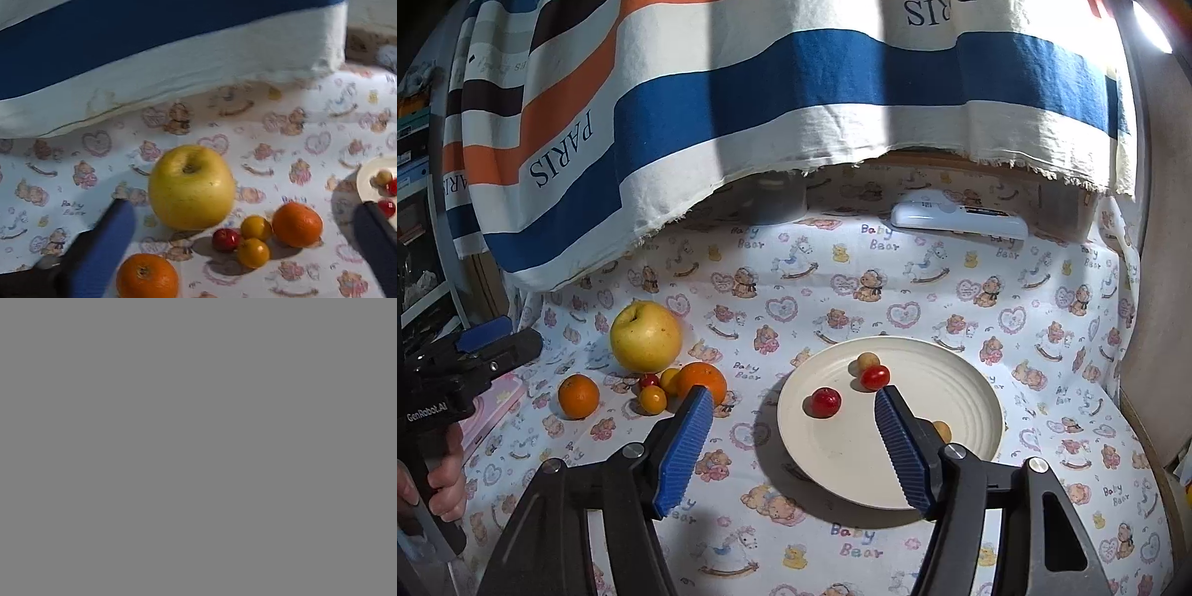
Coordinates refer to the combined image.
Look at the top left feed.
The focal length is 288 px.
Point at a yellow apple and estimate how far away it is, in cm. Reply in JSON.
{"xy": [192, 186], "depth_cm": 24.0}
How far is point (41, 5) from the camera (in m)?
0.179
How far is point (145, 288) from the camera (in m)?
0.173
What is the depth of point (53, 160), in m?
0.277
